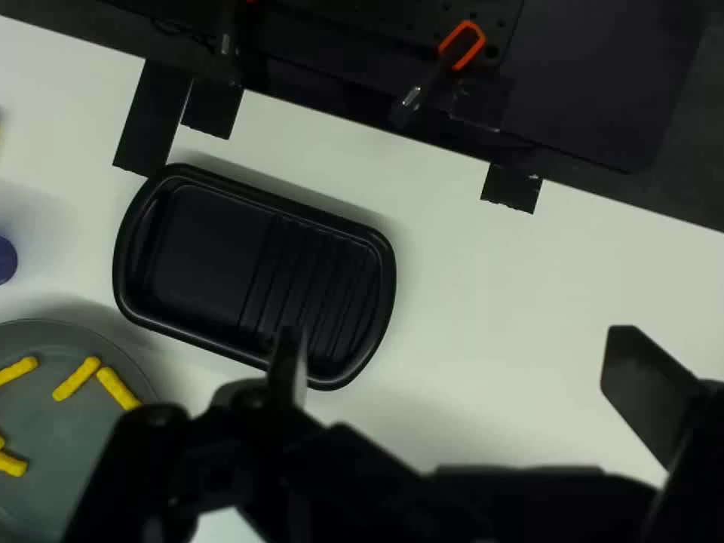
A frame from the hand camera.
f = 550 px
From where this photo was taken, how far away is the black oblong tray at pixel x=199, y=250? (Unit: cm)
52.7 cm
Of the point at x=641, y=202 and the dark grey pan at pixel x=61, y=429, which has the smaller depth?
The dark grey pan at pixel x=61, y=429
From the camera's point of view, which is nearer: the point at x=677, y=82 or the point at x=645, y=391?
The point at x=645, y=391
Depth of the point at x=477, y=390 from the viewer? (Unit: cm)
52.0 cm
how far apart the black oblong tray at pixel x=199, y=250 and the dark grey pan at pixel x=61, y=429
(Unit: cm)
22.4 cm
